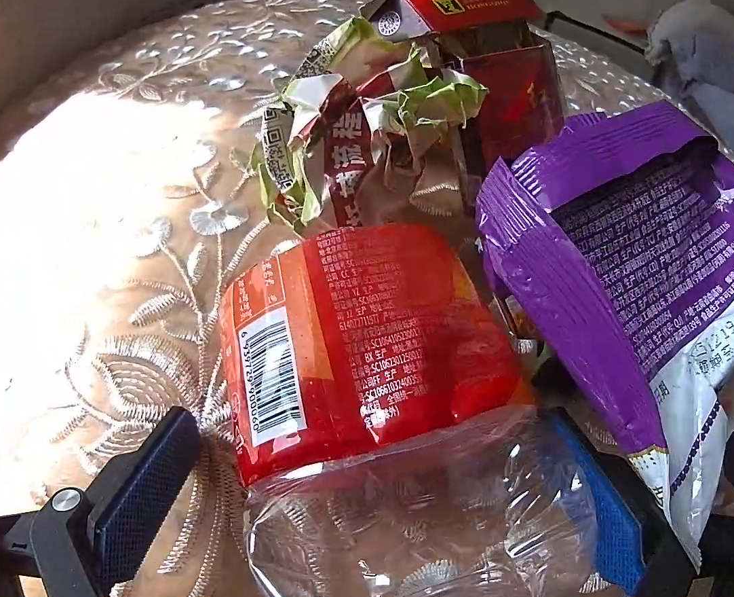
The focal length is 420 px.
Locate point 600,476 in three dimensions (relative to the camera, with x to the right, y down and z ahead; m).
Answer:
(0.051, 0.039, 0.075)

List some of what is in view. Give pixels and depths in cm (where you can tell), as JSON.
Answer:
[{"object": "red label", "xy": [376, 390], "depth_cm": 8.5}, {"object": "purple snack bag", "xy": [634, 267]}, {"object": "red carton", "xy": [485, 70], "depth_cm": 11.9}, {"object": "embroidered tablecloth", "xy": [91, 254], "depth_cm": 14.5}]

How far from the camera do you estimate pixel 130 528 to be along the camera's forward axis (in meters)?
0.07

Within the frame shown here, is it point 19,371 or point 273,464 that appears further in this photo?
point 19,371

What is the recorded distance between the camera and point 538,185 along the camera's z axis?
71 millimetres

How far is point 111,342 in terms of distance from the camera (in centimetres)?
12.4

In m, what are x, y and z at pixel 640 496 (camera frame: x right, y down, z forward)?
(0.056, 0.040, 0.065)

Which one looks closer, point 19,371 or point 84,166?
point 19,371

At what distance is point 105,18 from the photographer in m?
0.29

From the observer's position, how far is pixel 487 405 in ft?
0.28

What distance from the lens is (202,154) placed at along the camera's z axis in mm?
187

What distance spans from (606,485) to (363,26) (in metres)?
0.15

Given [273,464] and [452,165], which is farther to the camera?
[452,165]

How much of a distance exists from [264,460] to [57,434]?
8.1 cm

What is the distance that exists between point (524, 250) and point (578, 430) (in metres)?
0.05

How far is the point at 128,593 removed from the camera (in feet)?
0.26

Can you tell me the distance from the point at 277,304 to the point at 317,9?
398 millimetres

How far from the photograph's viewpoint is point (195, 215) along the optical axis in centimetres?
16.2
